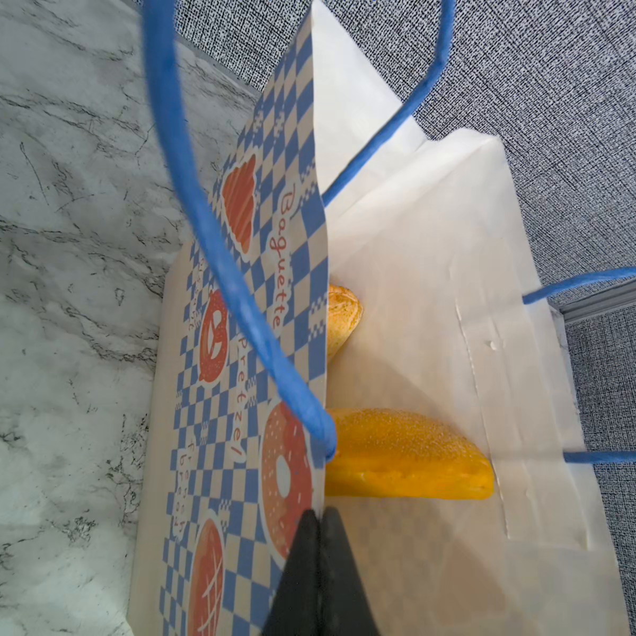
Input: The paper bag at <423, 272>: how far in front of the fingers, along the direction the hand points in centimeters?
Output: 16.6 cm
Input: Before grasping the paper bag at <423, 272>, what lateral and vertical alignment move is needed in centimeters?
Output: Right by 7.8 cm / up by 0.9 cm
